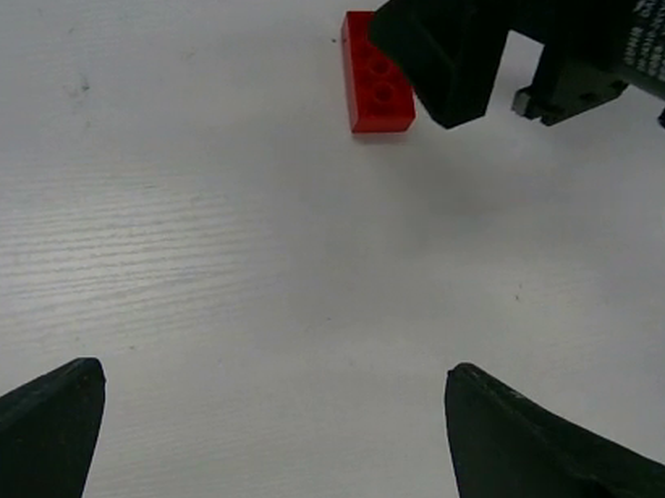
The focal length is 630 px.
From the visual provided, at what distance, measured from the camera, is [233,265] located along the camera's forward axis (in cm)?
33.1

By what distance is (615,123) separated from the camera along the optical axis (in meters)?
0.393

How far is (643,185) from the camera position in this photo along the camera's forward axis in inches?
15.20

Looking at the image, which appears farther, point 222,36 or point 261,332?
point 222,36

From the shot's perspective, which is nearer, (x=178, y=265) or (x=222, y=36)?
(x=178, y=265)

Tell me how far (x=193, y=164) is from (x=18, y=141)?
92 millimetres

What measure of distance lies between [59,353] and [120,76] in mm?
153

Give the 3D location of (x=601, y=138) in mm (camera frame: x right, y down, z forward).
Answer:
(158, -65, 389)

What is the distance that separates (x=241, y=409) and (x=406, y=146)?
0.172m

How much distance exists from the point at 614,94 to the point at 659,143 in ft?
0.496

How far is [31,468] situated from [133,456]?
20.9 centimetres

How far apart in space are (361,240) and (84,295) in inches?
5.82

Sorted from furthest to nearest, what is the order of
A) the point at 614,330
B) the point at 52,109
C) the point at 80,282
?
1. the point at 614,330
2. the point at 52,109
3. the point at 80,282

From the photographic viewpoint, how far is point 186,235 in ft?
1.085

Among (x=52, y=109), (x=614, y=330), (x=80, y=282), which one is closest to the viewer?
(x=80, y=282)

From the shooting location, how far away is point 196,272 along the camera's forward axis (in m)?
0.326

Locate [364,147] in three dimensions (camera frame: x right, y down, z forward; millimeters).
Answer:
(18, -56, 361)

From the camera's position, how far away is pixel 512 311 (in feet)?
1.153

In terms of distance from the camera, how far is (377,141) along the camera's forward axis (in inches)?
14.30

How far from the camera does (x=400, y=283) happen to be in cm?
34.4

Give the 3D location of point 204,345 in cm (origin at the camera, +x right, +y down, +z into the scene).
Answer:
(-6.5, 4.9, 31.8)

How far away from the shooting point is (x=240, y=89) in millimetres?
357
